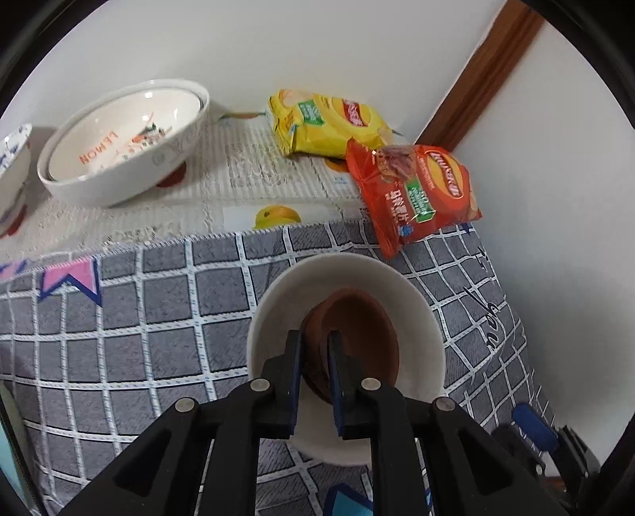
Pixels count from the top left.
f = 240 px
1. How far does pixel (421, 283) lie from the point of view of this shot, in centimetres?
It's roughly 22.9 cm from the lens.
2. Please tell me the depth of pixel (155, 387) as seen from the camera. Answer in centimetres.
Looks like 12.7 cm.
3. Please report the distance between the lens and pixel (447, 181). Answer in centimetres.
Roughly 23.4 cm.
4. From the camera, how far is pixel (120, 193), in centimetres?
Depth: 14.7 cm.
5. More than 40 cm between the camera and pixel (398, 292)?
No.
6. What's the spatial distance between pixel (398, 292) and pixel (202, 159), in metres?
They're about 0.235 m apart.
